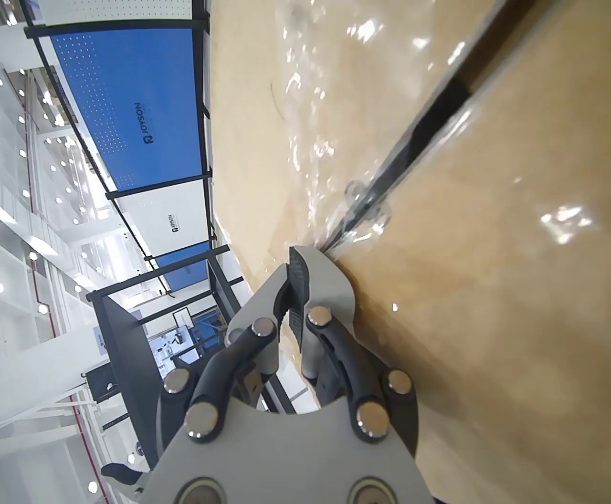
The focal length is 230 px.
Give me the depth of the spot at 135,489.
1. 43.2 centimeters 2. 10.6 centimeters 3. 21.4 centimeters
3
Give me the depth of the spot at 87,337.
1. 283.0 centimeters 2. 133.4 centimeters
1
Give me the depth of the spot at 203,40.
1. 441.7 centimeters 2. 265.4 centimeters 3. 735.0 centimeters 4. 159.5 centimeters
4
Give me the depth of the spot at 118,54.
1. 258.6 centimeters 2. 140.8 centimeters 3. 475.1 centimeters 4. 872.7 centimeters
2
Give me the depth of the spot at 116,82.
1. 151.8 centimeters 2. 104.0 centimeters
1
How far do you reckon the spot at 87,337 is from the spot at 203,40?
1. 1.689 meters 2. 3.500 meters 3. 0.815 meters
2
